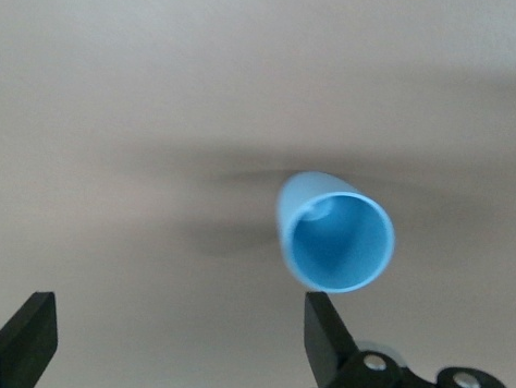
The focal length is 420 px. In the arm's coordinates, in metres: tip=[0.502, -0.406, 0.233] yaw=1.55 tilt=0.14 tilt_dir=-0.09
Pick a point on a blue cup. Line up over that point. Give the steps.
Blue cup: at (336, 241)
Spot straight below the gripper: (199, 149)
Error right in the picture ≈ 0.119 m
Error up in the picture ≈ -0.072 m
Picture right, in the arm's axes = (cos(yaw), sin(yaw)) = (cos(1.55), sin(1.55)) = (0.021, 1.000)
Picture up, in the arm's axes = (-sin(yaw), cos(yaw)) = (-1.000, 0.021)
Move = error right * picture right + error up * picture up = 0.119 * (0.021, 1.000) + (-0.072) * (-1.000, 0.021) = (0.074, 0.117) m
New position = tip + move = (0.502, -0.406) + (0.074, 0.117) = (0.576, -0.289) m
Length of the move = sqrt(0.074^2 + 0.117^2) = 0.138 m
Already lined up (within 0.02 m)? 0.138 >= 0.02, so no
